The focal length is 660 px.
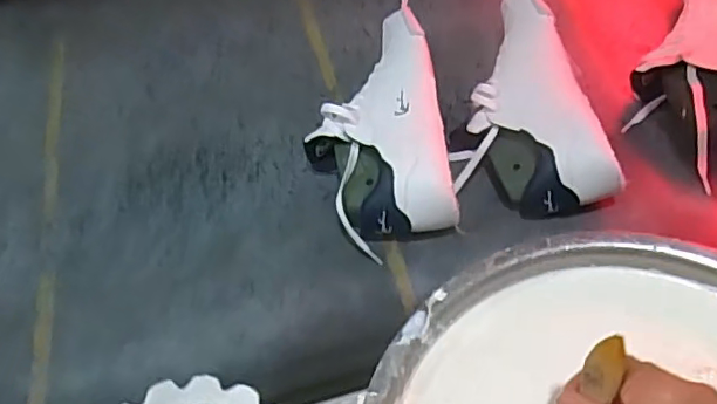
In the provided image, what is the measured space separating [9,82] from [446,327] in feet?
2.198

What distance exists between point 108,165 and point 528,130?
0.455 m

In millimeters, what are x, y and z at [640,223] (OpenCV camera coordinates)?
(269, 20, 612)

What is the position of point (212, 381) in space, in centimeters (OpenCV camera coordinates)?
(-7.6, 9.4, 34.6)

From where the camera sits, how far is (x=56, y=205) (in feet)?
2.346

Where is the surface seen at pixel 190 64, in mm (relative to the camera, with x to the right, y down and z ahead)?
(-210, -171, 835)

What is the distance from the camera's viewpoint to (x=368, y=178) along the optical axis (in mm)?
617

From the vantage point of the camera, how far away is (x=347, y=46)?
0.825 m

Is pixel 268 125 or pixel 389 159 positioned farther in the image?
pixel 268 125

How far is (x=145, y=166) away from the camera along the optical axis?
731 millimetres

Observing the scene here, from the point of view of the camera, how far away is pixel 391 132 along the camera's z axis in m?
0.612

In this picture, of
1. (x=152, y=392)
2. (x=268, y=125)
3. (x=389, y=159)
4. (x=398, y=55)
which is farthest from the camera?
(x=268, y=125)

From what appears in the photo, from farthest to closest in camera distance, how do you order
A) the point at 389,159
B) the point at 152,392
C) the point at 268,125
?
1. the point at 268,125
2. the point at 389,159
3. the point at 152,392

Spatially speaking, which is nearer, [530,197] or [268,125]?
[530,197]

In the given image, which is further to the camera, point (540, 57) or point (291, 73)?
point (291, 73)

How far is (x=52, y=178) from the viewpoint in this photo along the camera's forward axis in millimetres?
742

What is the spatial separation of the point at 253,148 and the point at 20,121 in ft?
0.967

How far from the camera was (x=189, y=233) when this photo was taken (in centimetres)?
67.2

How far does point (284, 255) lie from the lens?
633 mm

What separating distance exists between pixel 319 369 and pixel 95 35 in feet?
1.914

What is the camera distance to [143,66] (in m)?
0.840

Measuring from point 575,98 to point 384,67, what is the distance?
198 millimetres

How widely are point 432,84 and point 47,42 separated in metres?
0.548
